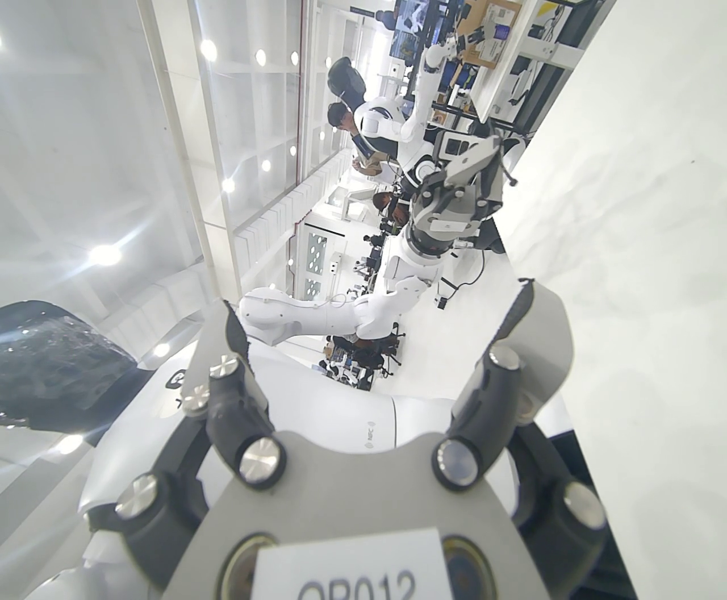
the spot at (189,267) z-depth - 3.667 m
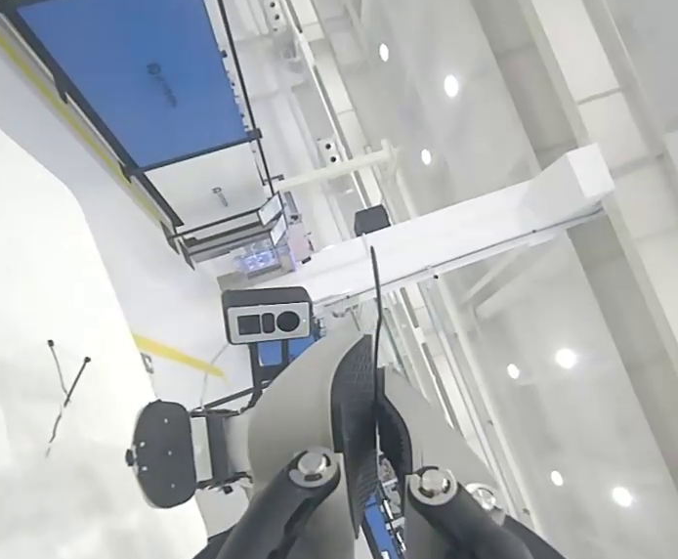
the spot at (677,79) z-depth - 2.779 m
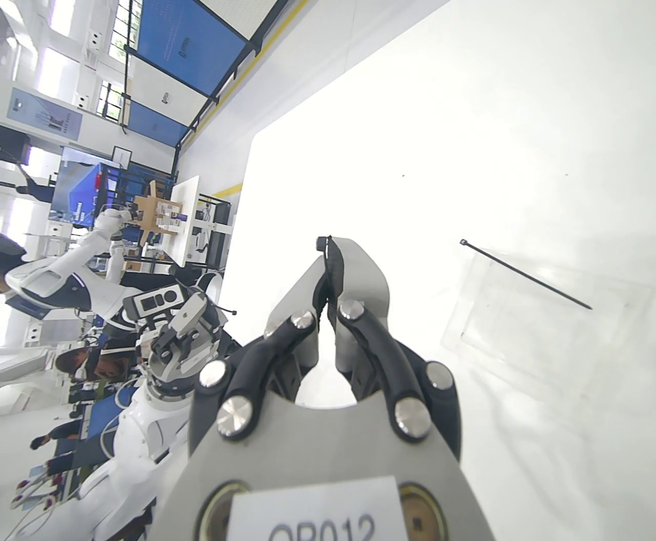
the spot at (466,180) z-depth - 0.252 m
